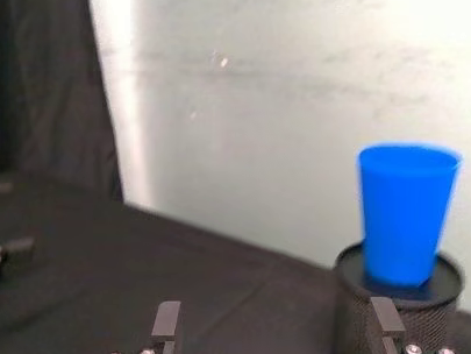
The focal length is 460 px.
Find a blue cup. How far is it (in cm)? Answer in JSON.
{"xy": [406, 178], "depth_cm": 26.8}
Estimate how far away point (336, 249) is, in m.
0.85
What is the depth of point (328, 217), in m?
0.84
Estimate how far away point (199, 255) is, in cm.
53.5
